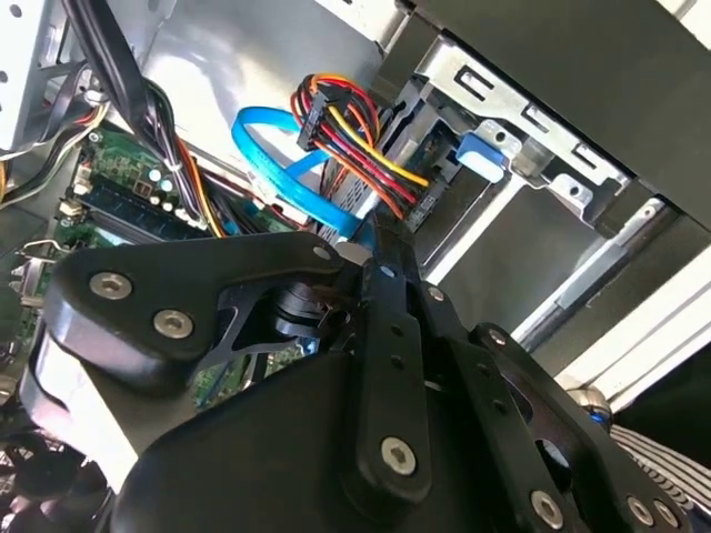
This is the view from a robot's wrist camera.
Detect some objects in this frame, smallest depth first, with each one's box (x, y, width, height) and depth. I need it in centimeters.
1. silver metal bracket: [418, 37, 211, 148], 12.7 cm
2. blue plastic latch: [457, 133, 48, 50], 14.7 cm
3. multicolored wire bundle: [290, 73, 139, 146], 15.6 cm
4. black cable: [62, 0, 86, 127], 16.5 cm
5. black cable: [38, 61, 50, 82], 20.9 cm

